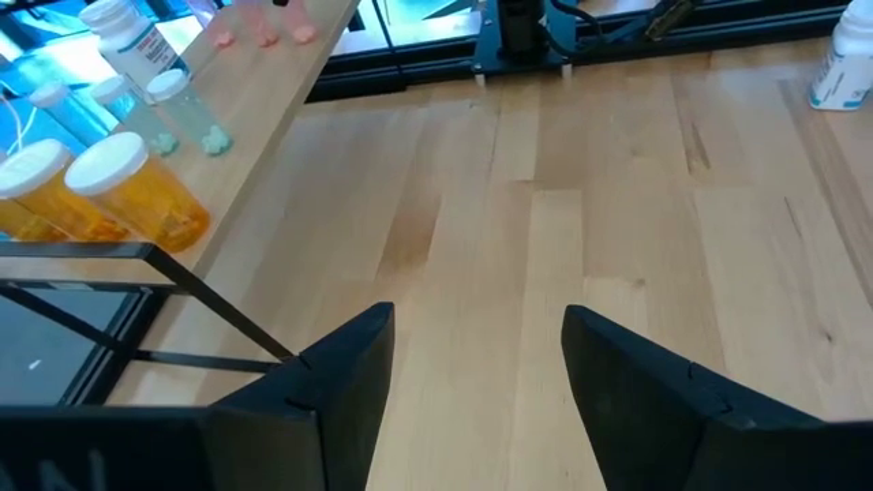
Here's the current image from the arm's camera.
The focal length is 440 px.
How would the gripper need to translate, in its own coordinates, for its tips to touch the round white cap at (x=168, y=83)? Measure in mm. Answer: left 198, up 60 and forward 223
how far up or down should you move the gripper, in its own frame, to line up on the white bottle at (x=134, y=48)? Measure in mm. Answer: up 91
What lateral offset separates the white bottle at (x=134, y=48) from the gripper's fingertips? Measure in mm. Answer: left 280
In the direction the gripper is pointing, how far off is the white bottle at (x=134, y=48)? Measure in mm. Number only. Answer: 323
